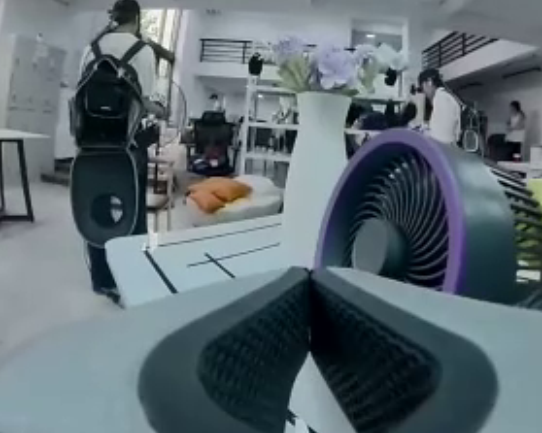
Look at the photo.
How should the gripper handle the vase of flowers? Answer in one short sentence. Grip the body of the vase gently and keep it upright so the flowers don't fall out.
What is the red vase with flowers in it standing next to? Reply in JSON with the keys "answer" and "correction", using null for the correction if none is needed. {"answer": "a round fan", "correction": "The vase is white, not red."}
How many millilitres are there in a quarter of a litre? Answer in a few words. 250 millilitres.
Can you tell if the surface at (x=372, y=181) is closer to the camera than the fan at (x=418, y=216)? No
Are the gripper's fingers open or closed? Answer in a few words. Closed, tips together.
